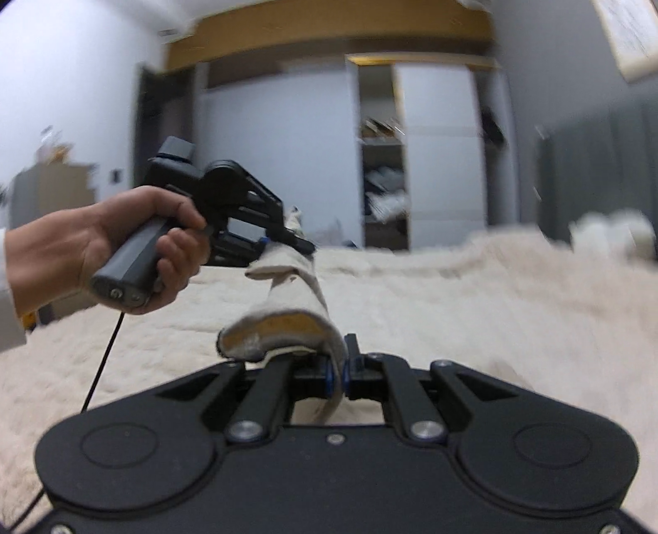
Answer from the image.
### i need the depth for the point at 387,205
7.3 feet.

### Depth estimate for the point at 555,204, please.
4.2 feet.

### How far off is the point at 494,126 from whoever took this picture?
6.7 feet.

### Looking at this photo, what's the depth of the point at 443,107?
6.5 feet.

